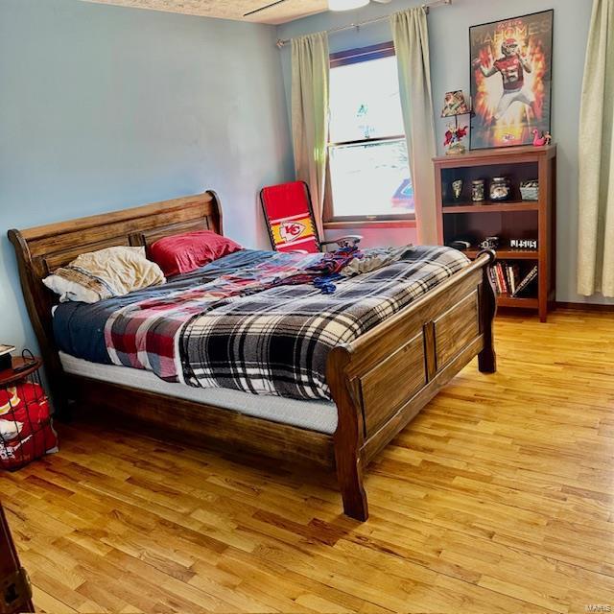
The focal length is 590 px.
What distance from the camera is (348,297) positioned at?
2.63 meters

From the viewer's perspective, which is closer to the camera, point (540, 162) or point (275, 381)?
point (275, 381)

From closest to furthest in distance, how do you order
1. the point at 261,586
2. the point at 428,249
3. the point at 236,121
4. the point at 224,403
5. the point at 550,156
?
the point at 261,586
the point at 224,403
the point at 428,249
the point at 550,156
the point at 236,121

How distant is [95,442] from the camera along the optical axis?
10.4 ft

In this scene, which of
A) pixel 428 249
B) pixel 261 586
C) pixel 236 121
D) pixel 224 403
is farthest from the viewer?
pixel 236 121

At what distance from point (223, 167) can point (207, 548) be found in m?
3.15

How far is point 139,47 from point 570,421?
3479 millimetres

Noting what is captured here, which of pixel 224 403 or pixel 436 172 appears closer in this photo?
pixel 224 403

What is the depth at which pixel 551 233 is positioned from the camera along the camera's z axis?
4152 mm

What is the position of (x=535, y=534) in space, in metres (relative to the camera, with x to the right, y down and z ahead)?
(0.81, 0.80, 2.07)

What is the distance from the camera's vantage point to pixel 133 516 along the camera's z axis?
2445 millimetres

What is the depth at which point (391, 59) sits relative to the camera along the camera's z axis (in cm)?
464

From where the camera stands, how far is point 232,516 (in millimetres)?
2369

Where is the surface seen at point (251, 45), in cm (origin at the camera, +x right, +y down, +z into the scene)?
(-45, -213, 479)

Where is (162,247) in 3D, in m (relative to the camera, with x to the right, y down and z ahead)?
(-0.94, -0.39, 3.83)

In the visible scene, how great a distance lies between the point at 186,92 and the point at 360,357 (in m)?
2.93

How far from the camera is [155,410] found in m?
2.88

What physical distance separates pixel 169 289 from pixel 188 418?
3.12 feet

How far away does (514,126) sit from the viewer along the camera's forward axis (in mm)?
4168

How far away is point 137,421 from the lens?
308cm

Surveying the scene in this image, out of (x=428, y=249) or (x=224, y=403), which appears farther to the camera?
(x=428, y=249)

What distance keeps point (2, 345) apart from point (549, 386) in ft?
9.48

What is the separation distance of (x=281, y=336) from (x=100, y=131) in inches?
86.9
